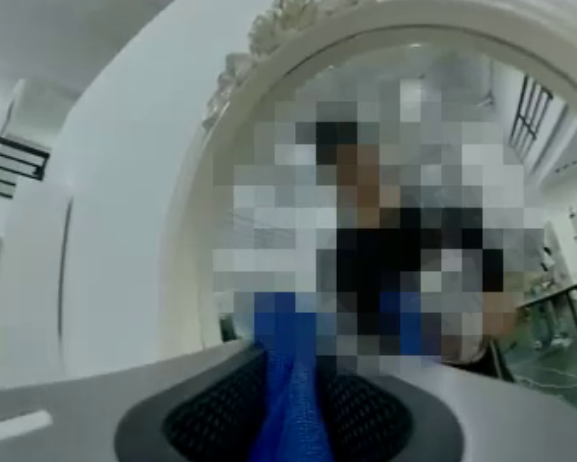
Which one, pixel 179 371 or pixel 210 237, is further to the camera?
pixel 210 237

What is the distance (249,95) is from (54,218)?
115.6 cm

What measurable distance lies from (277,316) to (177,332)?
0.797ft

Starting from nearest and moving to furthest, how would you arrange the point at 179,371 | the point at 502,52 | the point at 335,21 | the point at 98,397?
the point at 98,397, the point at 179,371, the point at 502,52, the point at 335,21

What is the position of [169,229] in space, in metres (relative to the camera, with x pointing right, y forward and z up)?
(-0.158, 0.328, 0.001)

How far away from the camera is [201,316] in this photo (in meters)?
0.322

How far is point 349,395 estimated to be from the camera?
0.079 meters

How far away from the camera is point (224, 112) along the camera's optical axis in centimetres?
31.2

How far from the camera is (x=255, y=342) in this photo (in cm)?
10.1

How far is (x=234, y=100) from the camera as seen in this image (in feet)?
1.009

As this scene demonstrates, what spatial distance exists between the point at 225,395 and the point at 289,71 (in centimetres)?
34.2

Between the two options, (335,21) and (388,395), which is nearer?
(388,395)

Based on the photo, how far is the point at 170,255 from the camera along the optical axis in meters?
0.316

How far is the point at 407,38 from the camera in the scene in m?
0.229

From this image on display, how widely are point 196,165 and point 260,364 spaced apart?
287 millimetres

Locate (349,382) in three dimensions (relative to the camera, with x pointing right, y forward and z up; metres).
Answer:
(0.020, 0.080, -0.050)

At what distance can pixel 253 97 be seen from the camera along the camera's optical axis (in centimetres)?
31.0
